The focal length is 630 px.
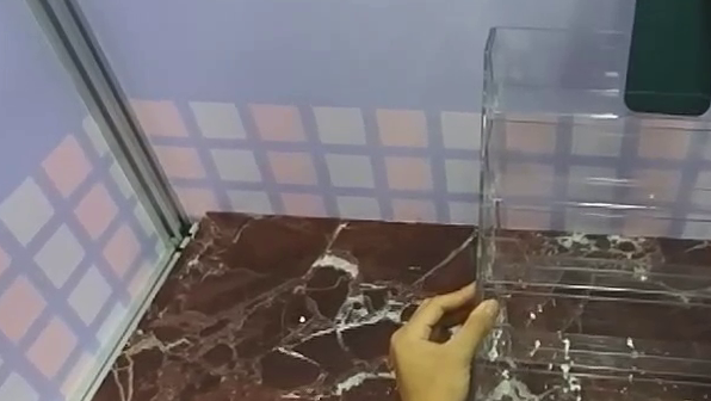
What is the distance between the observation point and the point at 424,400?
50.4 centimetres

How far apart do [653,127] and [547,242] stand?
204mm

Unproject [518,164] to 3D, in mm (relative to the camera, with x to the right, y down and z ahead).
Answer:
(202, -45, 763)

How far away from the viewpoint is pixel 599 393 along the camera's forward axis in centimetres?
61.7

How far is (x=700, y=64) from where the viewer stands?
49.0 centimetres

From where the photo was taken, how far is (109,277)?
34.34 inches

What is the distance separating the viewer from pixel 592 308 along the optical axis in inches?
27.55

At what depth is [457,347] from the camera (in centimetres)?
52.7

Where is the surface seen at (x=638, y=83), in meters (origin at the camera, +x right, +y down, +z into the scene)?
(0.241, -0.102, 0.510)

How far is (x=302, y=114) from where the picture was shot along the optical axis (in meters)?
0.809

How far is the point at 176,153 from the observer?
91.0 centimetres

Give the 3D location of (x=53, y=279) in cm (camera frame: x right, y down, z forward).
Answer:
(-33.1, 9.3, 78.8)

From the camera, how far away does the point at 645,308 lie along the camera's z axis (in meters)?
0.686

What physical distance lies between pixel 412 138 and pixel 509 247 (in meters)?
0.192
